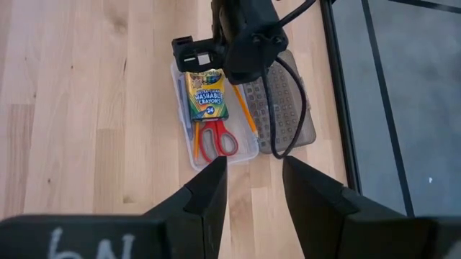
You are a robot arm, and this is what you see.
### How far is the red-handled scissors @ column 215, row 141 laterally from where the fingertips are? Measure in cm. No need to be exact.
left 4 cm

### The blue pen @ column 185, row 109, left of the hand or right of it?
left

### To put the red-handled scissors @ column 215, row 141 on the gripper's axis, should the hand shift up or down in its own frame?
down

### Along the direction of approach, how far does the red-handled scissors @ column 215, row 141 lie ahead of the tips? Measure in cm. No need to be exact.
33 cm

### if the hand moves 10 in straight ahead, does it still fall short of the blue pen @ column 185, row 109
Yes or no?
yes

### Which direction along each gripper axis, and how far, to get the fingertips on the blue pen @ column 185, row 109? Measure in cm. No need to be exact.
left 9 cm, then down 7 cm, then forward 34 cm

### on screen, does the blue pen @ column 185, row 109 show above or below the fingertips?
above

